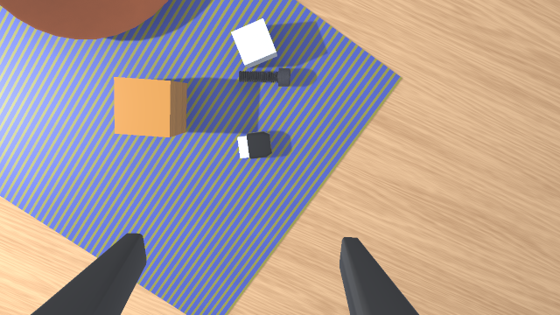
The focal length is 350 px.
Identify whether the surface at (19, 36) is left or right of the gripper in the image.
left
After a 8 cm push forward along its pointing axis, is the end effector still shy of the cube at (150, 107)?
yes
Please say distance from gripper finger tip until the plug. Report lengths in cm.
approximately 23.2 cm
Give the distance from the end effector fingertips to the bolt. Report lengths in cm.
approximately 24.8 cm
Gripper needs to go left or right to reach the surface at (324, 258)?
right
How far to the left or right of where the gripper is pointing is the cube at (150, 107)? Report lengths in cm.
left: 10.6 cm
